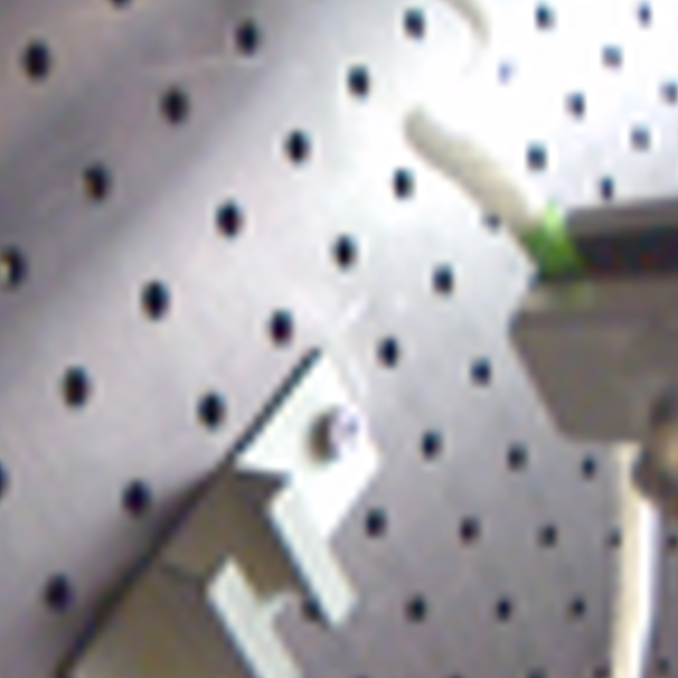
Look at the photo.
farther from camera: the surface at x=155, y=127 than the surface at x=513, y=61? (yes/no)
No
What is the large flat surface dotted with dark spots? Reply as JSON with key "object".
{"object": "perforated board"}
How much is the distance from the fixture seen at x=230, y=607 to the surface at x=513, y=61 in millimetres?
157 mm
is the surface at x=315, y=51 behind the fixture seen at x=230, y=607 depth-wise
(yes/no)
Yes
What is the depth value of the surface at x=117, y=324 in millimetres?
222 mm
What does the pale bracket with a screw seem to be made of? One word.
Metal
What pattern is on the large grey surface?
It has a regular grid of small dark round holes.
